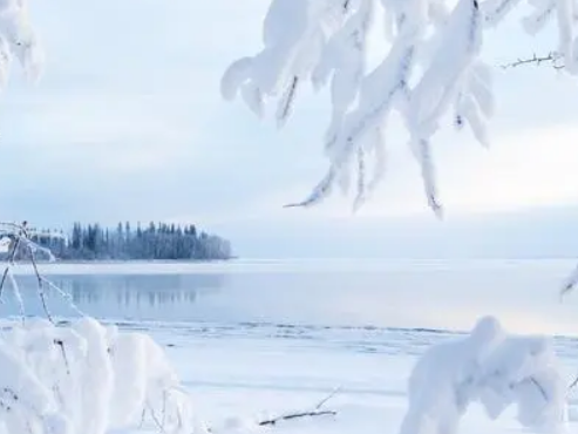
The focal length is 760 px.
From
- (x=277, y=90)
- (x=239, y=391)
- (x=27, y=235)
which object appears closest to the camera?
(x=277, y=90)

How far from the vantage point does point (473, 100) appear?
2408mm

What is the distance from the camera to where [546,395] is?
7.30 ft

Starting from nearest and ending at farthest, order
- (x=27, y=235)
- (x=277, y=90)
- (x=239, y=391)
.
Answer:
1. (x=277, y=90)
2. (x=27, y=235)
3. (x=239, y=391)

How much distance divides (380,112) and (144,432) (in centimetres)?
689

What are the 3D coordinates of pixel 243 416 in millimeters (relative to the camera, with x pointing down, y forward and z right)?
(2708, 10353, -627)

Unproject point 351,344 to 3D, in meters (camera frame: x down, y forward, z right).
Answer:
(3.98, 24.12, 1.92)

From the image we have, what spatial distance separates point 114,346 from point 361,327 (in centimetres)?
2451

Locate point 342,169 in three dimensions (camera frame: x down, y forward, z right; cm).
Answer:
(-14, 231, 16)

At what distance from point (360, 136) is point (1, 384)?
313 cm

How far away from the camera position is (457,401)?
228 centimetres

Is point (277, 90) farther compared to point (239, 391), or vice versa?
point (239, 391)

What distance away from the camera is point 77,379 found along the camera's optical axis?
5.35 m

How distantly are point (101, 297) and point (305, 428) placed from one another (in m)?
40.3

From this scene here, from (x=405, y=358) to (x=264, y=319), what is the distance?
12981 mm

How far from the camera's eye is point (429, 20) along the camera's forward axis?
98.9 inches

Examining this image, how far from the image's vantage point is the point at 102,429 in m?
5.28

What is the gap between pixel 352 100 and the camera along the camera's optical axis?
231 centimetres

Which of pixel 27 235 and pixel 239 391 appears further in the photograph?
pixel 239 391

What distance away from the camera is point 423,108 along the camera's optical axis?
6.86 ft

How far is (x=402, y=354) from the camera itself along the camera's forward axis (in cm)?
2167

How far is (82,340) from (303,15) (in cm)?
377
